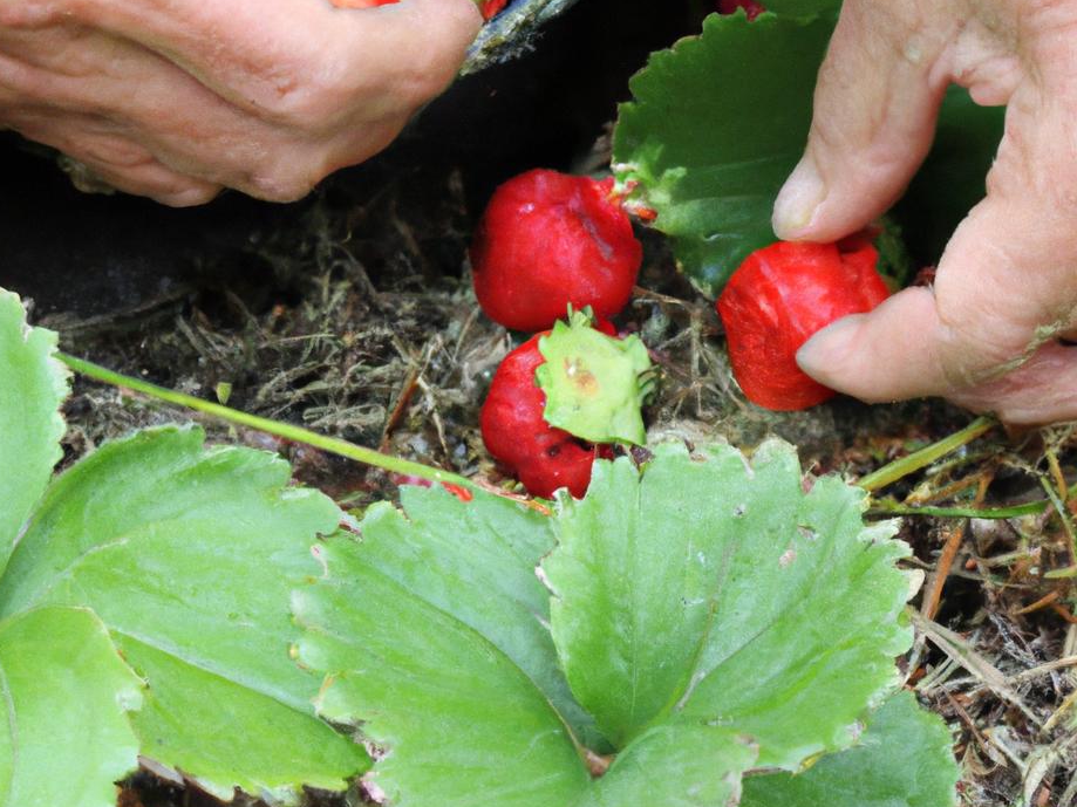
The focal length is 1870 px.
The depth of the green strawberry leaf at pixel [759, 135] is 12.8 in.
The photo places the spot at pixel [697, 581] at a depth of 10.3 in.
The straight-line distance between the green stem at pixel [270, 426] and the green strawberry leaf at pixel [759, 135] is 3.9 in.
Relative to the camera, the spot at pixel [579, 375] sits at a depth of 12.8 in.
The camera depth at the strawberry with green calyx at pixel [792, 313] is 12.3 in.
